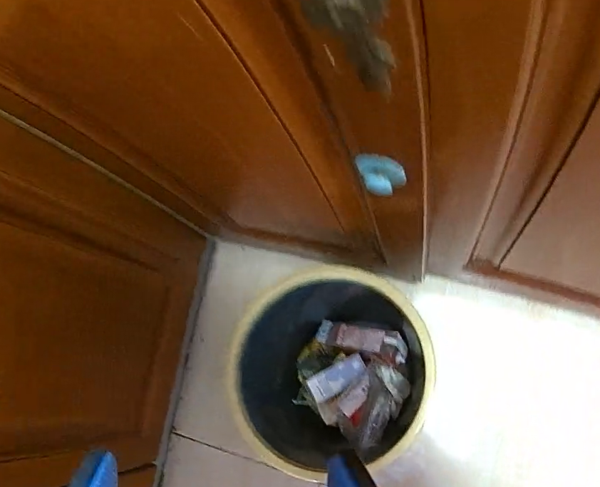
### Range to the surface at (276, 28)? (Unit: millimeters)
192 millimeters.

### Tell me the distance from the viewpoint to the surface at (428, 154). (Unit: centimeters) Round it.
29 centimeters.

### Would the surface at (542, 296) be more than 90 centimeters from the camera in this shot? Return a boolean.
False

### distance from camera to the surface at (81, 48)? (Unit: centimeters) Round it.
23 centimeters.

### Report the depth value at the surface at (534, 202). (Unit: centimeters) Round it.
33 centimeters.

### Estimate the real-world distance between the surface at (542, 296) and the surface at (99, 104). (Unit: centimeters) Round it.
61 centimeters.

